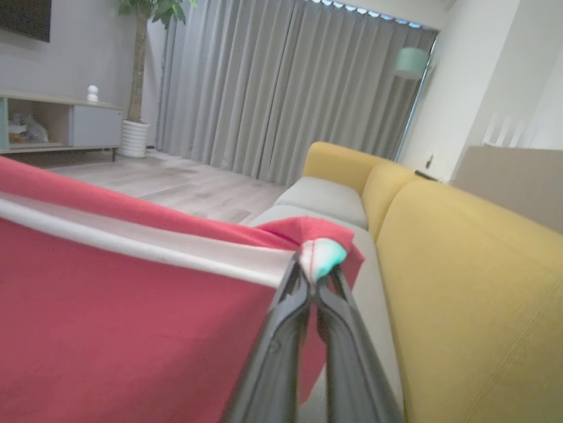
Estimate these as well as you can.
Checking the spot at pixel (468, 91) against the spot at pixel (225, 171), the farther from the camera turns out to be the spot at pixel (225, 171).
Checking the spot at pixel (21, 56) against the spot at pixel (395, 176), the farther from the camera turns out to be the spot at pixel (21, 56).
Checking the spot at pixel (166, 185) against the spot at pixel (467, 53), the farther from the camera turns out to be the spot at pixel (166, 185).
The range from the camera to the spot at pixel (109, 57) is 2.91 m.
The spot at pixel (21, 56) and the spot at pixel (395, 176) sit about 2.68 m from each other.
The distance separating the spot at pixel (166, 185) and the spot at pixel (467, 53) is roughly 2.44 m.
